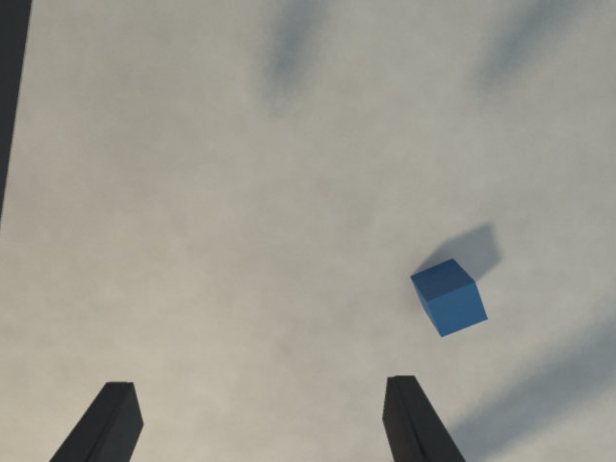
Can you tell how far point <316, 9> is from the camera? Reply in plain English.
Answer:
The depth is 19.6 cm.
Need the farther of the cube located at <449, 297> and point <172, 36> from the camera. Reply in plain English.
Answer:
The cube located at <449, 297> is the more distant one.
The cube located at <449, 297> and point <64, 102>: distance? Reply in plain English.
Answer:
My estimate is 26.0 cm.
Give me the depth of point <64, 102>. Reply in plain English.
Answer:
I'd estimate 20.3 cm.
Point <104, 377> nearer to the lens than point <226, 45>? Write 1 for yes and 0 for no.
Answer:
0
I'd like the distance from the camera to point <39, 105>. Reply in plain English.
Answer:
Point <39, 105> sits about 20.3 cm away.
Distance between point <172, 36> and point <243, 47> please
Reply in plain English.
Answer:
Approximately 3.9 cm.
